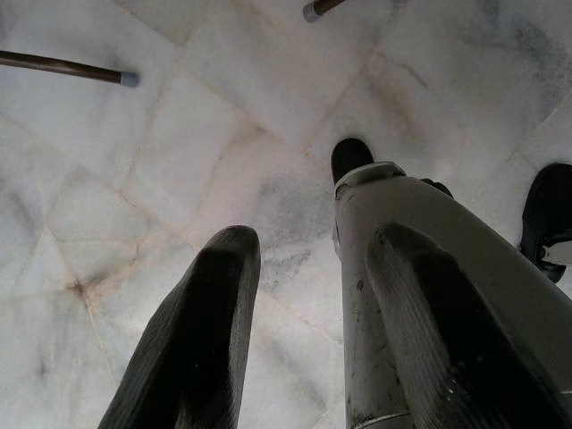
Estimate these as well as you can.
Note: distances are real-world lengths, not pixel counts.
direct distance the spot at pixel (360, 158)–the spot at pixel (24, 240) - 66 cm
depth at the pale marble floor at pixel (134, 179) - 65 cm
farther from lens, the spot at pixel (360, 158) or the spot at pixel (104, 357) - the spot at pixel (104, 357)
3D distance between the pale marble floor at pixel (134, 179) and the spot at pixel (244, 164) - 20 cm
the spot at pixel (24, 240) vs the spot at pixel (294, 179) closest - the spot at pixel (294, 179)
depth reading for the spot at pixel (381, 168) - 35 cm
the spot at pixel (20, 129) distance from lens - 66 cm
